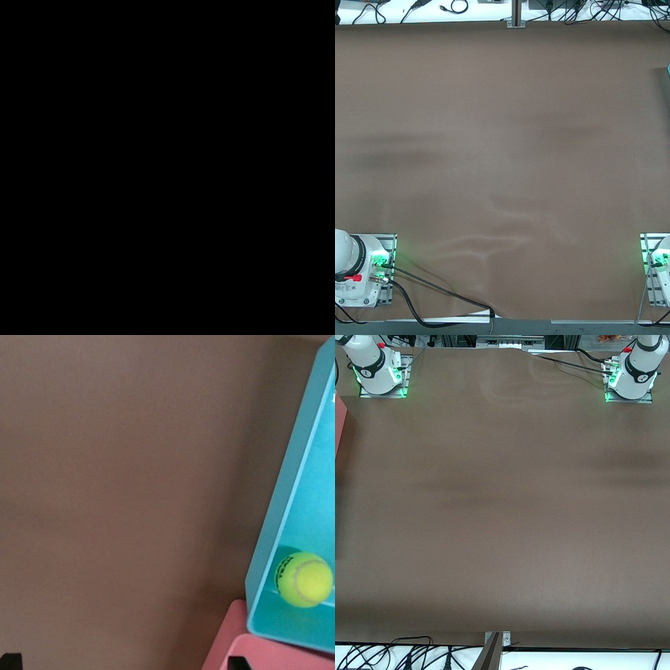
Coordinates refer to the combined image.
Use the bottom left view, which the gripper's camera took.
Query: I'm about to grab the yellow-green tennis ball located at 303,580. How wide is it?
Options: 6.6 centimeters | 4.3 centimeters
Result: 6.6 centimeters
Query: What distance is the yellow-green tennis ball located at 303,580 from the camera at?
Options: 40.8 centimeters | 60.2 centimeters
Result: 40.8 centimeters
